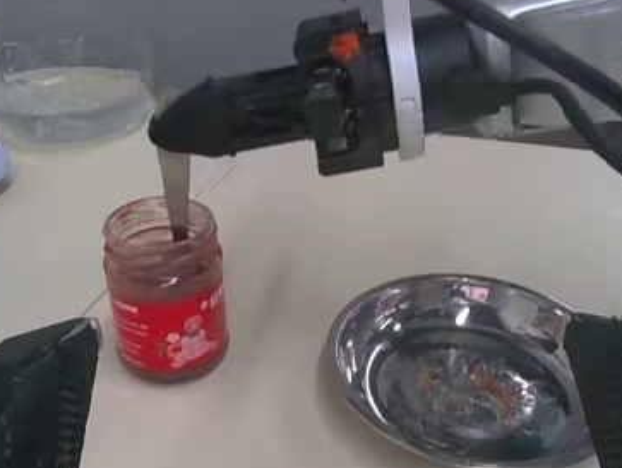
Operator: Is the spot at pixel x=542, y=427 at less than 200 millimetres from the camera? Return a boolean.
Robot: false
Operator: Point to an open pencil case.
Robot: I don't see an open pencil case.
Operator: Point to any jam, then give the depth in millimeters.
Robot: x=170, y=323, 305 millimetres
